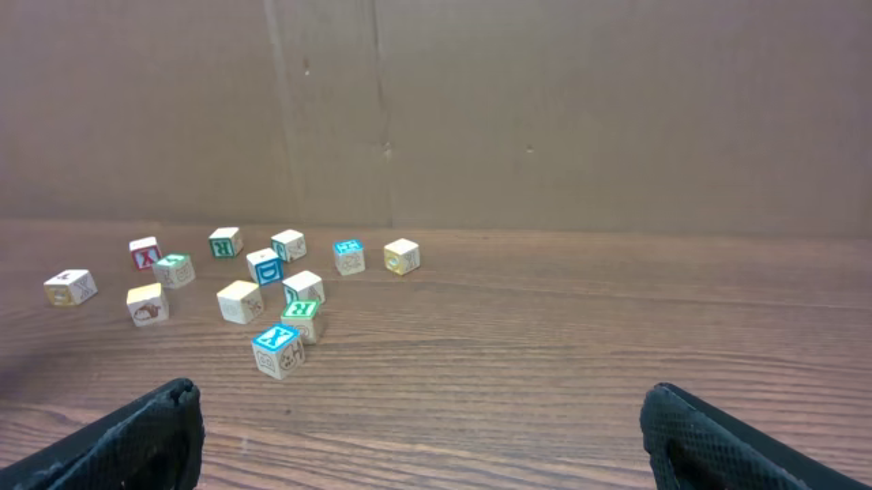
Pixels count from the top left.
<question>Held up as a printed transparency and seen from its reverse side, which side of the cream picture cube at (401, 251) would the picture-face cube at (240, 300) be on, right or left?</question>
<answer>right</answer>
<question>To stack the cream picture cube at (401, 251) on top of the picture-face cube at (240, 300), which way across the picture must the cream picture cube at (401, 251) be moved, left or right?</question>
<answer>left</answer>
